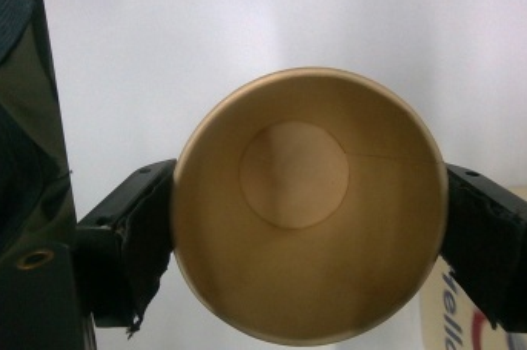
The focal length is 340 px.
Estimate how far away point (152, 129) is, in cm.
24.9
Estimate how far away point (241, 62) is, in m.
0.246
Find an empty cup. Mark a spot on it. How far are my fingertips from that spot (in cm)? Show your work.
Where the fingertips would meet: pixel (294, 185), depth ≈ 11.2 cm
Empty cup: pixel (304, 212), depth ≈ 16.3 cm
Ahead = object depth - fingertip depth = 16.3 - 11.2 = 5.1 cm
Right of the fingertips ≈ 0.9 cm
Down from the fingertips ≈ 1.6 cm
Total distance = sqrt(ahead^2 + right^2 + down^2) = sqrt(5.1^2 + 0.9^2 + 1.6^2) = 5.4 cm
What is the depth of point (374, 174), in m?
0.124
